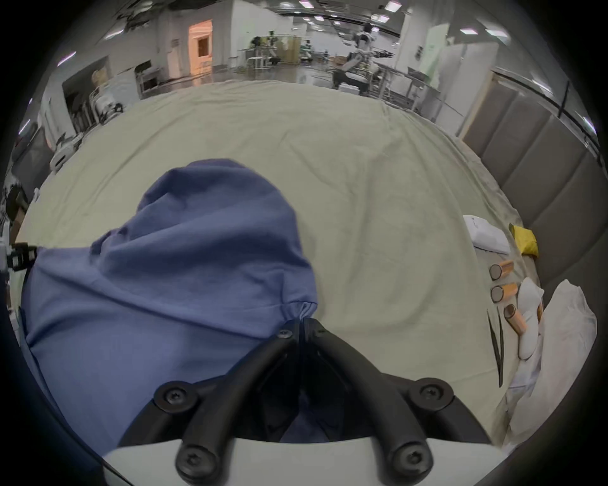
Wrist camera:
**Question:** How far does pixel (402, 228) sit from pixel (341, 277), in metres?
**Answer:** 0.087 m

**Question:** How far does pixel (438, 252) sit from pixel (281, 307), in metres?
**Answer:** 0.163 m

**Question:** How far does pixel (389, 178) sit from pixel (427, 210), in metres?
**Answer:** 0.063 m

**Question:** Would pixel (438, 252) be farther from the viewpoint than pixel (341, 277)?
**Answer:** yes

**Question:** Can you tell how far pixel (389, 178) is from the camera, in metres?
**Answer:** 0.204 m

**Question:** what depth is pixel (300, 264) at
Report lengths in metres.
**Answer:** 0.128 m

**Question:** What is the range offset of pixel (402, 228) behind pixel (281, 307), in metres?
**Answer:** 0.051 m

